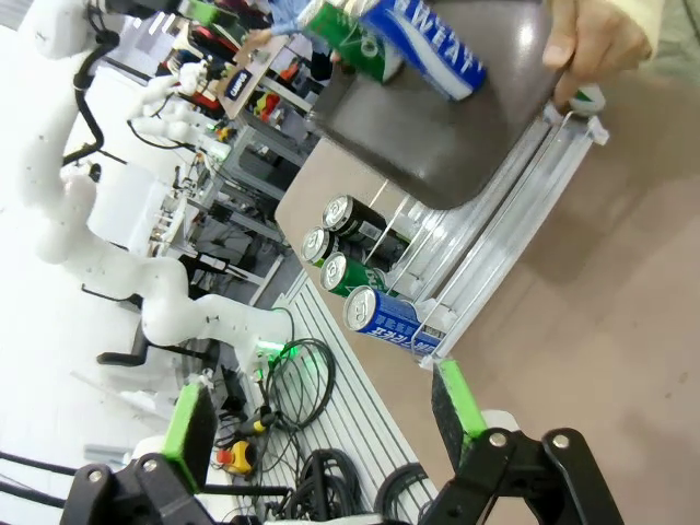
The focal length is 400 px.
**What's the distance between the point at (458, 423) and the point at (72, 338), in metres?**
Approximately 3.45 m.

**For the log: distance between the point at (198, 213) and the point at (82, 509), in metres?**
Approximately 3.38 m.

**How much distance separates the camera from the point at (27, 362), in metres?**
Approximately 2.27 m.

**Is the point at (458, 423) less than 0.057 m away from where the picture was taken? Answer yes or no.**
No.

